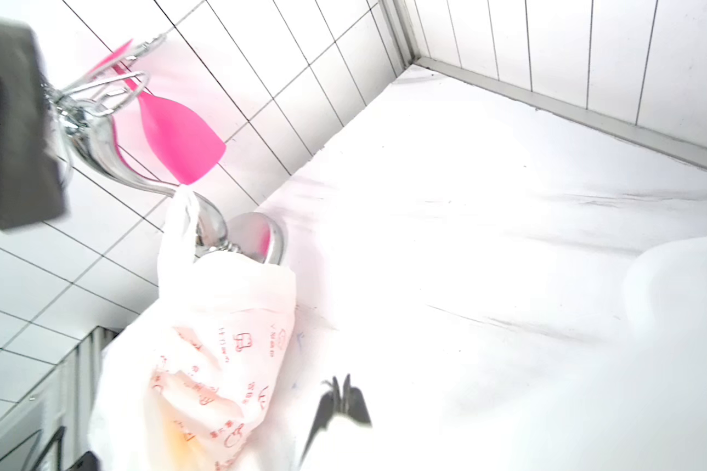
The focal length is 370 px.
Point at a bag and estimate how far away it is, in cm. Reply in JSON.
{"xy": [192, 364], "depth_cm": 33.3}
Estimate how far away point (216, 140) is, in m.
0.53
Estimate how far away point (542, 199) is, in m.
0.41
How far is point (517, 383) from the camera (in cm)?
32.2
